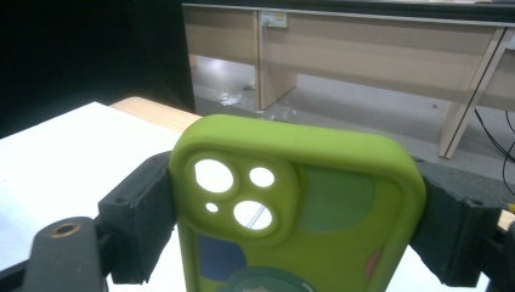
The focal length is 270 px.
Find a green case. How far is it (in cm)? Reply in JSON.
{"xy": [299, 197], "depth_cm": 8.0}
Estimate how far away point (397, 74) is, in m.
1.387
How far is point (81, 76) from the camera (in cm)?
113.7
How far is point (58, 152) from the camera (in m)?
0.446
